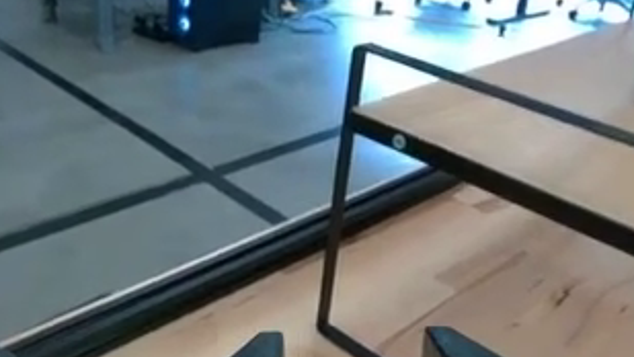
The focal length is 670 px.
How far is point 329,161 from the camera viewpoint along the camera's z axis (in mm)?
2685

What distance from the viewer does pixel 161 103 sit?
303.6 centimetres

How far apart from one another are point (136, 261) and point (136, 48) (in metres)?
2.064

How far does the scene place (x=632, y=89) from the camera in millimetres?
429

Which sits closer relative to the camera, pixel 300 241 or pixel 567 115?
pixel 567 115

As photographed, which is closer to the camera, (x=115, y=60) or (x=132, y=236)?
(x=132, y=236)

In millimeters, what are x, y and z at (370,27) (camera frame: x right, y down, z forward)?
(345, -985, 4524)

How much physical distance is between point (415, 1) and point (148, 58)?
2.358 metres

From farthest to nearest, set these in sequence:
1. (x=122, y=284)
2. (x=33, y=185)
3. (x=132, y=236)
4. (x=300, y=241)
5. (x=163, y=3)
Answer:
(x=163, y=3), (x=33, y=185), (x=132, y=236), (x=122, y=284), (x=300, y=241)

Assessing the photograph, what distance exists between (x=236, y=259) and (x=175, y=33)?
11.296 feet

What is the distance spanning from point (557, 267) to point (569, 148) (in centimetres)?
21.0

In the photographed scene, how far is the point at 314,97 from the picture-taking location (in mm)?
3308

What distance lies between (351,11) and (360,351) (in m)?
4.586

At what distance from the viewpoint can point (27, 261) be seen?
1.862 metres

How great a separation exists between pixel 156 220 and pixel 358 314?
178.9 cm

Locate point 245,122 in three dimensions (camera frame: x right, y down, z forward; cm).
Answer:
(-31.9, -24.2, 294.9)

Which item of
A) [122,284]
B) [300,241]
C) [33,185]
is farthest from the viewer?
[33,185]

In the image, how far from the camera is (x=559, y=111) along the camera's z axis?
0.929 ft

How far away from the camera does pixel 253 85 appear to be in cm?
335.4

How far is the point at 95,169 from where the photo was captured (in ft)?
7.898

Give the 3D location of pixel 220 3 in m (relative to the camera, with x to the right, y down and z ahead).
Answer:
(-0.525, -0.937, 3.665)

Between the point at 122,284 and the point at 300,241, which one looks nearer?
the point at 300,241

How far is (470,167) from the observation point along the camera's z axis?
12.35 inches
